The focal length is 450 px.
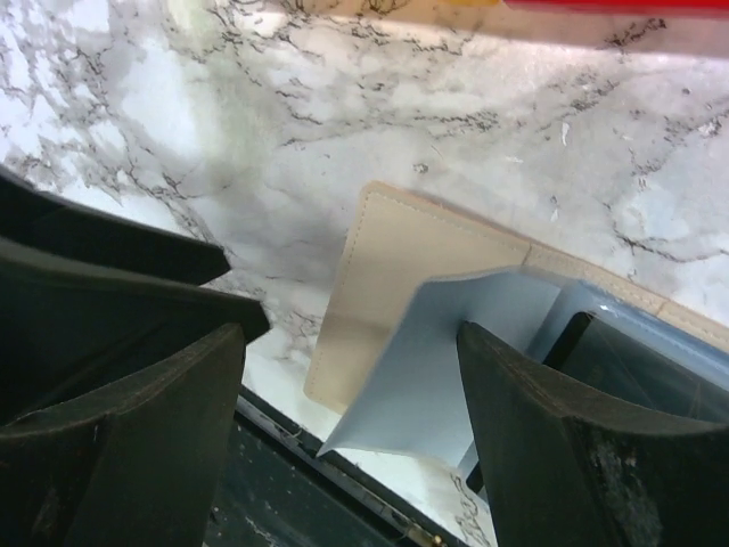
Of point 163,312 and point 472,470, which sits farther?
point 472,470

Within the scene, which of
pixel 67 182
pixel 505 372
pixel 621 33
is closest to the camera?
pixel 505 372

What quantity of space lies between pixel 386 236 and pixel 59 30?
28.8 centimetres

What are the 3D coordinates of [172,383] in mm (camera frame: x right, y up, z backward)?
(-42, -23, -95)

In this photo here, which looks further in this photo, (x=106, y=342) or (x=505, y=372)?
(x=106, y=342)

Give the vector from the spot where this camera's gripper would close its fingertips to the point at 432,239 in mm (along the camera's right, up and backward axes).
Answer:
(28, 32, -4)

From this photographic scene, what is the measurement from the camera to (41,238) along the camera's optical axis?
0.566 feet

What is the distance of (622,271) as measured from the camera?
137 millimetres

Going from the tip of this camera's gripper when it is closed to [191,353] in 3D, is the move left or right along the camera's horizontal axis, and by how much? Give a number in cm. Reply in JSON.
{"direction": "left", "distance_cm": 3.9}

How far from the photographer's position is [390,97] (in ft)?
0.553

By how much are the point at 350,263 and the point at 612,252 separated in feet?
0.294

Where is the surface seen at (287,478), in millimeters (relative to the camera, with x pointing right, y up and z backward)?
(-47, -119, -261)

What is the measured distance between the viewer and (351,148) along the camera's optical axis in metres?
0.183

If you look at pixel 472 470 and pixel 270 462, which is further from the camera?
pixel 270 462

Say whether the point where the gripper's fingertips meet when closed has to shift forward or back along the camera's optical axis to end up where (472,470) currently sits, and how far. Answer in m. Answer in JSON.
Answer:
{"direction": "forward", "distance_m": 0.035}

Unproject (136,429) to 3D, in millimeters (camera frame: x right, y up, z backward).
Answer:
(-42, -28, -80)

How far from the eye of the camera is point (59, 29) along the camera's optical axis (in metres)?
0.291

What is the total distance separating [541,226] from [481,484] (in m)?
0.108

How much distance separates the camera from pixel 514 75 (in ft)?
0.467

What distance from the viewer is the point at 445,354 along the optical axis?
0.154 meters

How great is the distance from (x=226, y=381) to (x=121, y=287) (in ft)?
0.132

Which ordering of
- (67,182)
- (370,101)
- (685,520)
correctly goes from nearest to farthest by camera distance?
(685,520)
(370,101)
(67,182)

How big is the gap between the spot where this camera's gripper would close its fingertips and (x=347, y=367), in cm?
4.5

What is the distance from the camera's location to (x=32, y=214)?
0.169 meters

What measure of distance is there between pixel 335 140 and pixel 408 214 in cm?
5.6

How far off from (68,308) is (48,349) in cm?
1.3

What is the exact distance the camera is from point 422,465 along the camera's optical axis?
0.200 m
